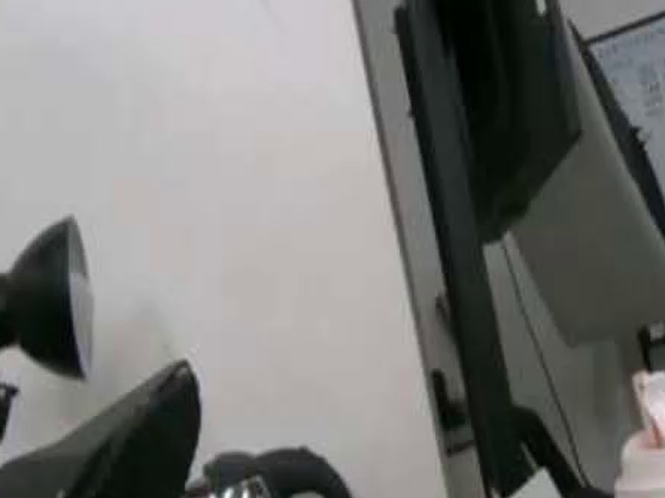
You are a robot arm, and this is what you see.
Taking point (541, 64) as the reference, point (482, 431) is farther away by 170 mm.
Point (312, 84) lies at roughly 888 mm from the camera.
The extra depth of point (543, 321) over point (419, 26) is 1960 mm.
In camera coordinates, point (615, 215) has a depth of 1758 mm.
